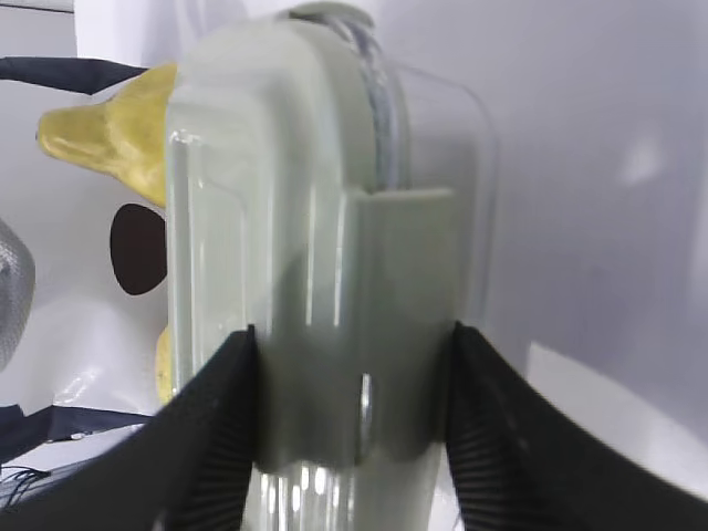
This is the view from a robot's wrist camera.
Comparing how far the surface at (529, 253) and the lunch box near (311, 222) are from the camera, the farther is the surface at (529, 253).
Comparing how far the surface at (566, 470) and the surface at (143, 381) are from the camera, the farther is the surface at (143, 381).
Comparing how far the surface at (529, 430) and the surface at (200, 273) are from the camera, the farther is the surface at (200, 273).
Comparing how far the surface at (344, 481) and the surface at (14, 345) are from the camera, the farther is the surface at (14, 345).
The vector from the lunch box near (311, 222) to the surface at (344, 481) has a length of 0.046 m.
